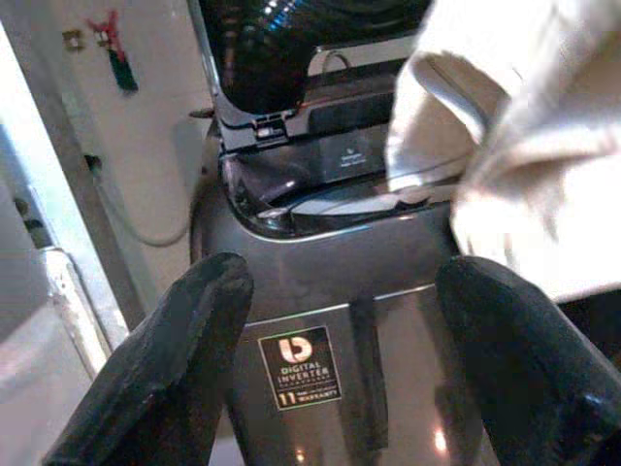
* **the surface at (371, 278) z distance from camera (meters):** 0.222
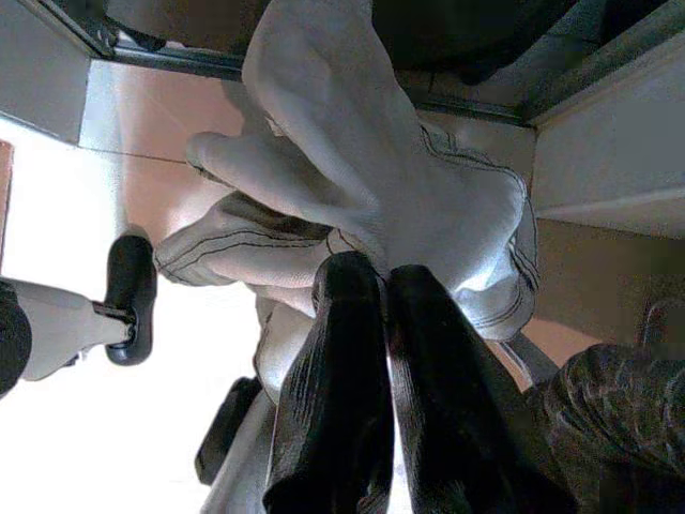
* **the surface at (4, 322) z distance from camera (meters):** 0.325
